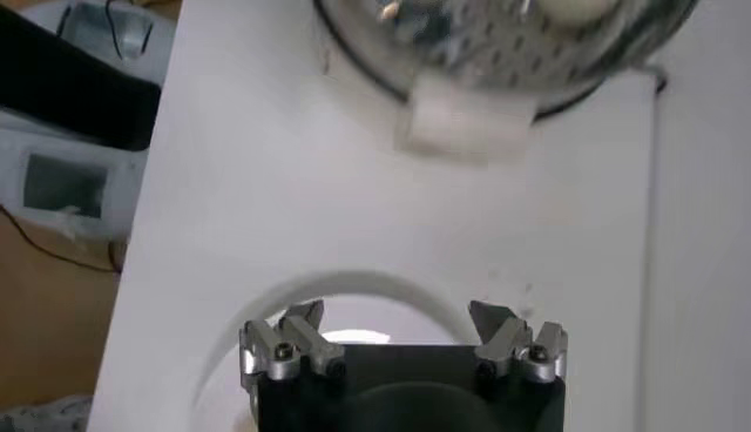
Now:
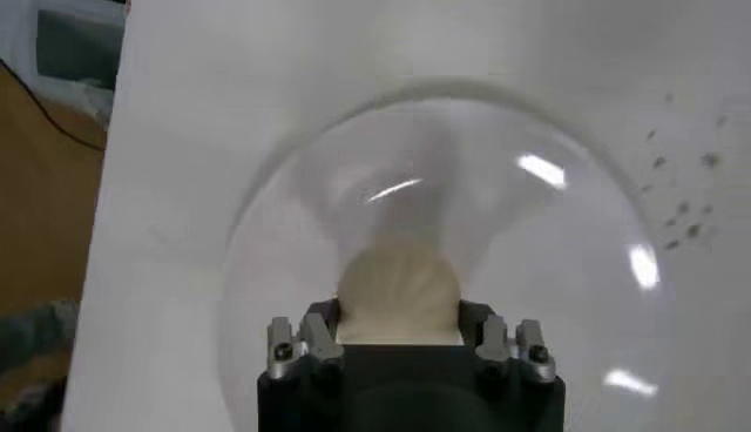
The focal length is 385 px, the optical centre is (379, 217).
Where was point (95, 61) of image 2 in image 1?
[77, 193]
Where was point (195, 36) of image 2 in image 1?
[176, 251]
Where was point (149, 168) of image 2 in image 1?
[141, 343]
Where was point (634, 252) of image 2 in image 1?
hidden
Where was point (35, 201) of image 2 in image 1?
[2, 313]
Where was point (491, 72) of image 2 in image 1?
[376, 263]
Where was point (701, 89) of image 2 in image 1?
[512, 265]
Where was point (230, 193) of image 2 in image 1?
[199, 356]
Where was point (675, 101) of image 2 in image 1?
[497, 273]
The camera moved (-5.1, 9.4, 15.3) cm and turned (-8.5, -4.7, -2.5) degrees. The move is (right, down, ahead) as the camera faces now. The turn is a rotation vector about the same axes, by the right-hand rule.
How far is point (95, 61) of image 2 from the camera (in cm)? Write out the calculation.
Match in image 1: (77, 193)
Lens distortion: small
With the camera's turn undone = (77, 193) rotated by (8.5, 4.7, 2.5) degrees = (122, 126)
Parallax in y = 126 - 61 = 65 px
Pixels from centre = 126 - 217 = -91 px
Depth = (focal length × move down - pixels from centre × move ahead) / parallax = (385 × 9.4 - (-91) × 15.3) / 65 = (3619 - (-1392.3)) / 65 = 5011.3 / 65 = 77.1 cm
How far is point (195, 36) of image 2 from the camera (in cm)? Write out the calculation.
Match in image 1: (176, 251)
Lens distortion: small
With the camera's turn undone = (176, 251) rotated by (8.5, 4.7, 2.5) degrees = (215, 186)
Parallax in y = 186 - 36 = 150 px
Pixels from centre = 186 - 217 = -31 px
Depth = (focal length × move down - pixels from centre × move ahead) / parallax = (385 × 9.4 - (-31) × 15.3) / 150 = (3619 - (-474.3)) / 150 = 4093.3 / 150 = 27.3 cm
